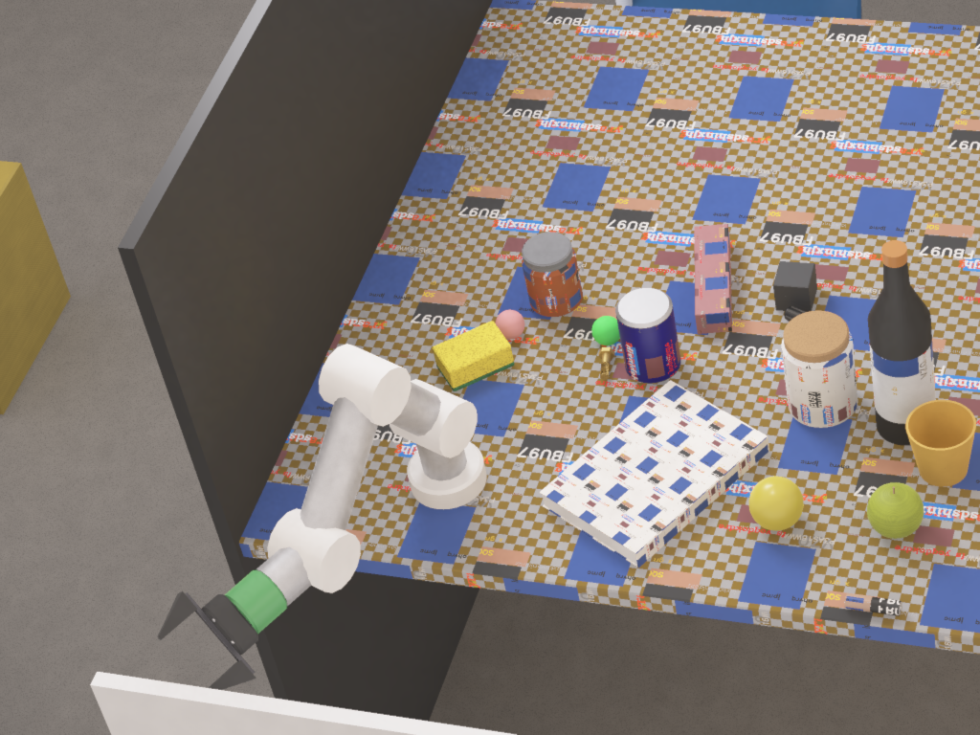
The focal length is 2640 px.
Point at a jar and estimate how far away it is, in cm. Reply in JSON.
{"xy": [551, 275], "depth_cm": 351.0}
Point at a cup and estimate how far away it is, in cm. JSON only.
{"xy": [942, 440], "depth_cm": 327.2}
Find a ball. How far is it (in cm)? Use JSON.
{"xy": [606, 330], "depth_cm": 348.6}
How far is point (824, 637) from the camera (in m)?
4.140
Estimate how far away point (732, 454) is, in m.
3.303
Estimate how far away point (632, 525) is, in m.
3.245
